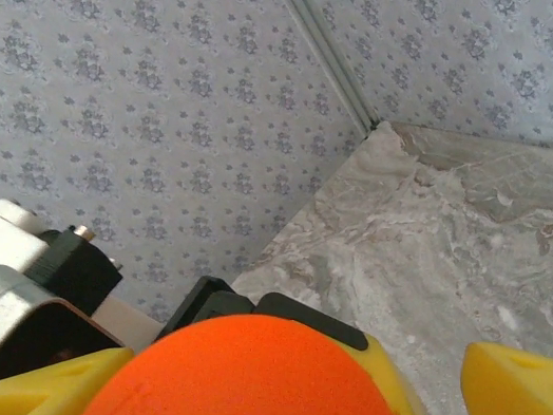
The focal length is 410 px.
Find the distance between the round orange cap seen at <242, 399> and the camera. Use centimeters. Around 5.4 centimeters
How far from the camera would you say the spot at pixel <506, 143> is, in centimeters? Around 62.4 centimeters
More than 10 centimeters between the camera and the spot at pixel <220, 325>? No
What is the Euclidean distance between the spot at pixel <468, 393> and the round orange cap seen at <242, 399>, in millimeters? Around 62 millimeters
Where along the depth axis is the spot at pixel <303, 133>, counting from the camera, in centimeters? Around 84.8 centimeters
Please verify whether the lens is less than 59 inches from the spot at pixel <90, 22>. Yes
